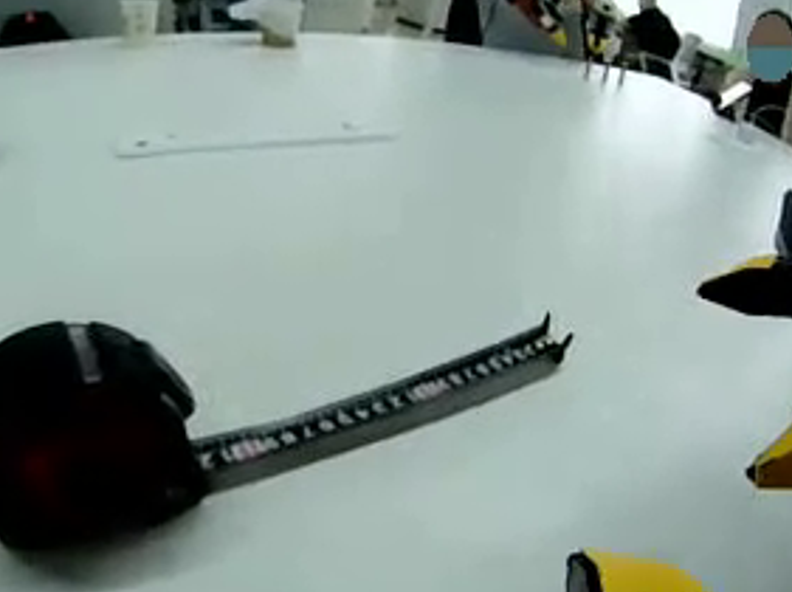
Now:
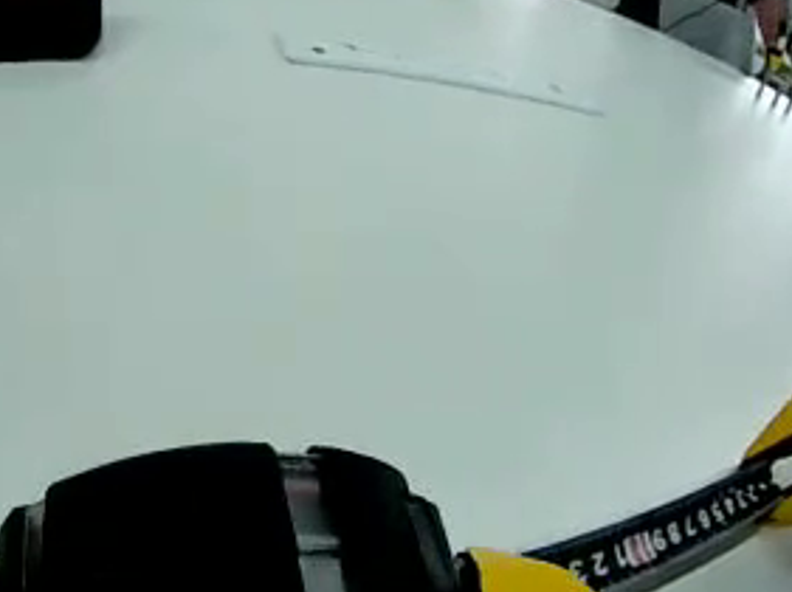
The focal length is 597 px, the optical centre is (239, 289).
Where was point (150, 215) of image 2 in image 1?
[30, 283]
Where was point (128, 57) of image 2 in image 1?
[2, 177]
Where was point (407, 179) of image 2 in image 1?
[212, 225]
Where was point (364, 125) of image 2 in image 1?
[181, 194]
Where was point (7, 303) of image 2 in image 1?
out of view
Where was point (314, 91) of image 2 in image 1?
[143, 177]
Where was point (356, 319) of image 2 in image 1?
[172, 321]
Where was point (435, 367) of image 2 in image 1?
[228, 339]
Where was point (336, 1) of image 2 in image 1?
[165, 97]
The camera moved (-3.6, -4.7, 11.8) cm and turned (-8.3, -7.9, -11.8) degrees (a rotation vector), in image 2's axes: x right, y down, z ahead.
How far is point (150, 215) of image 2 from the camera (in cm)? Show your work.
Same point in image 1: (30, 283)
Lens distortion: too large to triangulate
Depth by eye ≈ 26.5 cm
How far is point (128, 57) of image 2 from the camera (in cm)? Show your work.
Same point in image 1: (2, 177)
Lens distortion: too large to triangulate
Depth by eye ≈ 39.1 cm
